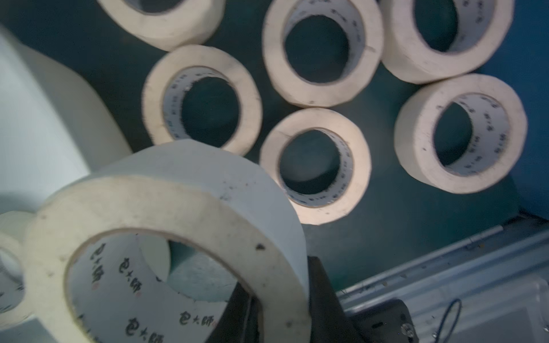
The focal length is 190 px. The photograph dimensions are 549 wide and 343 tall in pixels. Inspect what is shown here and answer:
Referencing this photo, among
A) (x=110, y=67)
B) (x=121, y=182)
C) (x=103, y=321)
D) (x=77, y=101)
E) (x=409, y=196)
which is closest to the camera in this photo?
(x=121, y=182)

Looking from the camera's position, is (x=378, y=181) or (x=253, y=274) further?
(x=378, y=181)

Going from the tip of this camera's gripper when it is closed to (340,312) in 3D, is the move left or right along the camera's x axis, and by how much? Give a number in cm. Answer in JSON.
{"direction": "right", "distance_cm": 1.9}

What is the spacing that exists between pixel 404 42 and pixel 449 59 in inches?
1.90

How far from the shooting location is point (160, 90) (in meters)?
0.192

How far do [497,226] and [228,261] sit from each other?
37.6cm

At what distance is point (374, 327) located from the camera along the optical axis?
260mm

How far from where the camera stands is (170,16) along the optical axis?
183mm

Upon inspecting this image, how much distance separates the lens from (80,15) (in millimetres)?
213

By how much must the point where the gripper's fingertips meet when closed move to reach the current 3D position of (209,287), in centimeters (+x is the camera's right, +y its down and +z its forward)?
(-8.6, 10.2, 16.4)

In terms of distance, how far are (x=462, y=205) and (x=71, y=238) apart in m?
0.371

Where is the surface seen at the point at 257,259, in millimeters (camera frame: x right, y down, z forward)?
(-5, 27, 61)

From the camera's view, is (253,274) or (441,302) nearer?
(253,274)

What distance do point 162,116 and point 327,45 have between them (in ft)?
0.652

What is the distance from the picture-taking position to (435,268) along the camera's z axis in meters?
0.265

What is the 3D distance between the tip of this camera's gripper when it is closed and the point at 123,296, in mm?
76

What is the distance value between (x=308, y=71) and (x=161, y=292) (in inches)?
9.26

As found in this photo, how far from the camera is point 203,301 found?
0.117 meters

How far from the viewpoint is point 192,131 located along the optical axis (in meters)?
0.232

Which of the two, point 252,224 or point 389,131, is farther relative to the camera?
point 389,131

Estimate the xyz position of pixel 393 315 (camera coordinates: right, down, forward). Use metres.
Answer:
(0.163, 0.189, 0.260)

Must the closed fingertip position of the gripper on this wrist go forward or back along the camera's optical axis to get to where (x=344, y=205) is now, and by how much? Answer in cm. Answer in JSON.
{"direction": "forward", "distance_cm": 11.4}

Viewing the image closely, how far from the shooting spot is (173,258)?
0.252m

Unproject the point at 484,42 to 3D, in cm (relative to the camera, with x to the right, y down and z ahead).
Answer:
(20.8, -11.3, 18.8)

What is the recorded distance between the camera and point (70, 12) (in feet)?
0.698

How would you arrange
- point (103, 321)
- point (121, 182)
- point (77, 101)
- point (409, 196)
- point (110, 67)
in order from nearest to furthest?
1. point (121, 182)
2. point (103, 321)
3. point (77, 101)
4. point (110, 67)
5. point (409, 196)

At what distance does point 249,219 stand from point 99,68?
27.9cm
